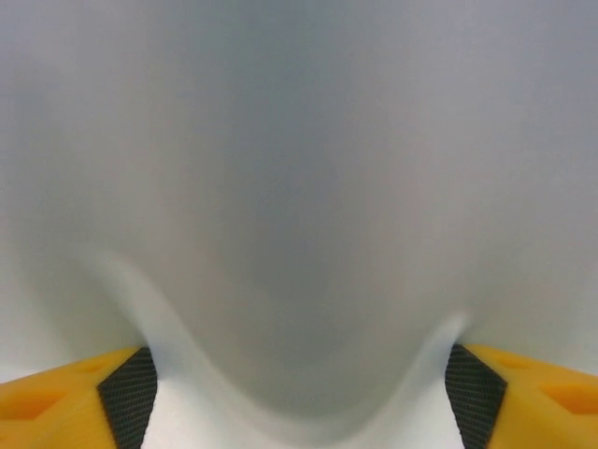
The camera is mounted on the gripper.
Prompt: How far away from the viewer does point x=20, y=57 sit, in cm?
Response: 5.8 centimetres

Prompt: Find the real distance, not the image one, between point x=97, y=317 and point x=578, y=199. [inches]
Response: 4.1 inches

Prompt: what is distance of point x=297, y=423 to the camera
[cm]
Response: 10.5 centimetres

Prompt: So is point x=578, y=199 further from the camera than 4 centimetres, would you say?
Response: yes

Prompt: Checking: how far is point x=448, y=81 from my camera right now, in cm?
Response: 6.0 centimetres

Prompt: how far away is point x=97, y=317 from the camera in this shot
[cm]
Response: 8.5 centimetres

